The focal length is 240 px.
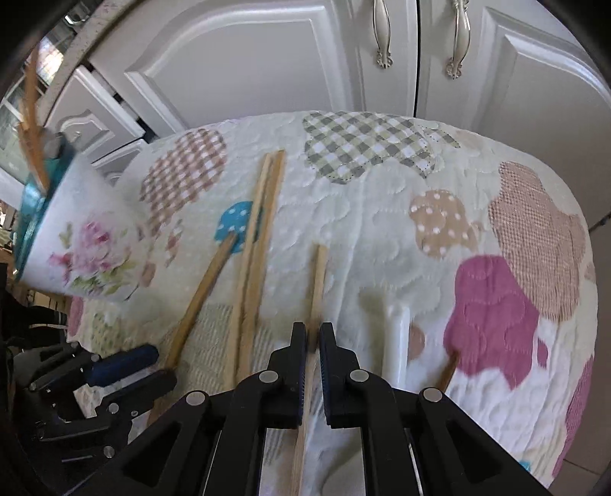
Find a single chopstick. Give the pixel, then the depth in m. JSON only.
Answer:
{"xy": [319, 274], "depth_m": 0.136}

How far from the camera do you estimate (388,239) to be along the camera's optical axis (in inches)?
5.31

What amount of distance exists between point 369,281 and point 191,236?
0.454 feet

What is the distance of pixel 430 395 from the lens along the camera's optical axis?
6.3 cm

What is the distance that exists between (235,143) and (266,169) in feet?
0.196

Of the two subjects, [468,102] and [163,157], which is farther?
[163,157]

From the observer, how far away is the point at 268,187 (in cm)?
16.4

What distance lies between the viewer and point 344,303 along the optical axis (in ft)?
0.426

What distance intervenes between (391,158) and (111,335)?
0.954 ft

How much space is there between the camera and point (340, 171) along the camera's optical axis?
156mm

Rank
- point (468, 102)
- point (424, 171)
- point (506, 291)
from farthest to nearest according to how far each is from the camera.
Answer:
point (468, 102)
point (424, 171)
point (506, 291)

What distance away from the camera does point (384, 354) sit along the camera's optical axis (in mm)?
114

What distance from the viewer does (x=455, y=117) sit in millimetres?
191

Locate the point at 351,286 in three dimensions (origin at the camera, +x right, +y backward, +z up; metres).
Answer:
(0.025, -0.132, -0.009)

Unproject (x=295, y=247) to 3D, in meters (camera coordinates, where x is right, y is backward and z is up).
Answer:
(-0.008, -0.147, 0.015)

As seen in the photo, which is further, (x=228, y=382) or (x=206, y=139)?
(x=206, y=139)

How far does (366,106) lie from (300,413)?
0.974 feet

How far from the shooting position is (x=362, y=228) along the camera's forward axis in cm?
14.1

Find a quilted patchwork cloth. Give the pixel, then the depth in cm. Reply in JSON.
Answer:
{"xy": [382, 228], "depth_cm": 13.7}

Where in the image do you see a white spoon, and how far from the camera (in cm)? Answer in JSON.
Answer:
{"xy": [393, 328], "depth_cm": 11.3}
